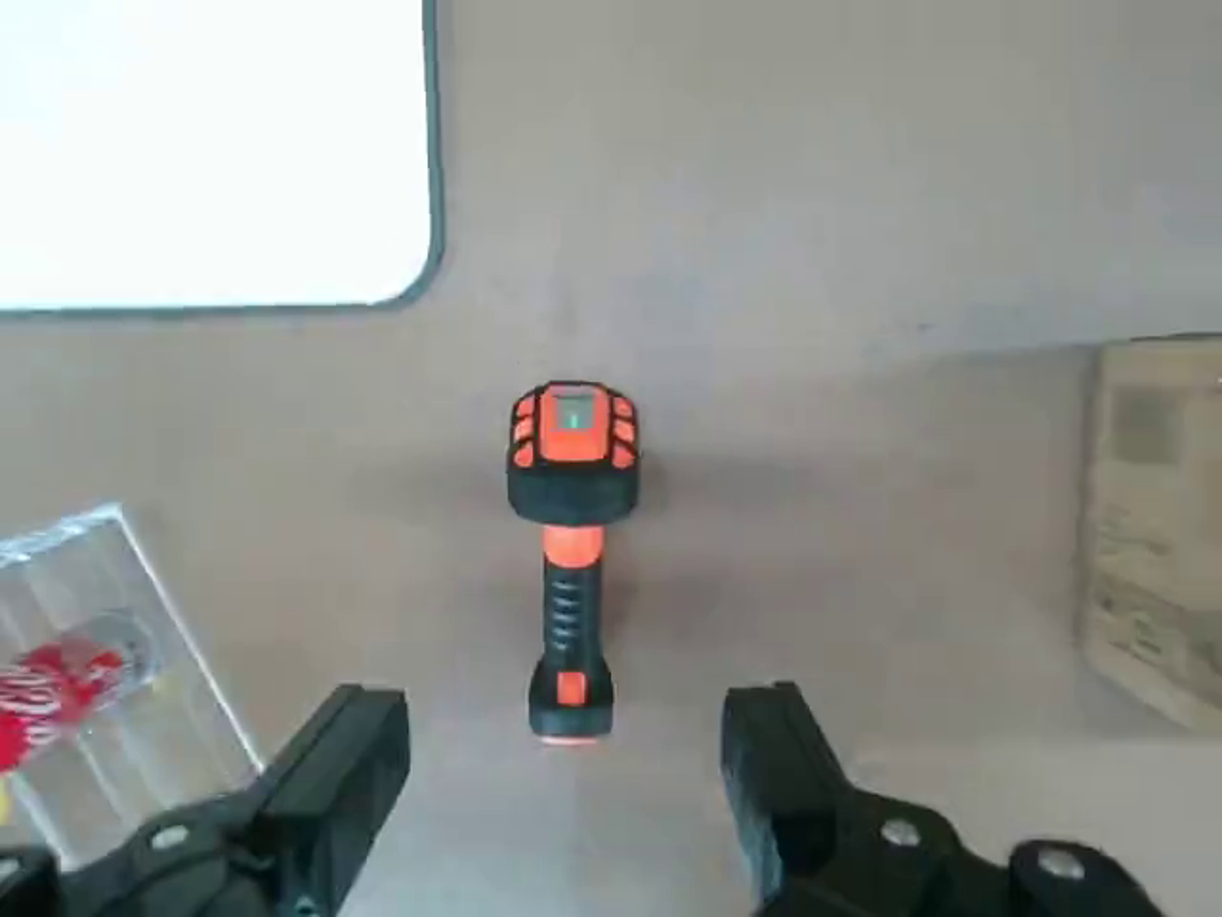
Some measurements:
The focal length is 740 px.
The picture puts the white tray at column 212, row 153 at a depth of 16.9 inches.
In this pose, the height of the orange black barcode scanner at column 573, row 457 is 3.6 inches.
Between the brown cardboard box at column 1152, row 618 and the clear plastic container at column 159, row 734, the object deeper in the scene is the clear plastic container.
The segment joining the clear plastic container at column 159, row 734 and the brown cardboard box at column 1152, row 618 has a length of 23.6 inches.
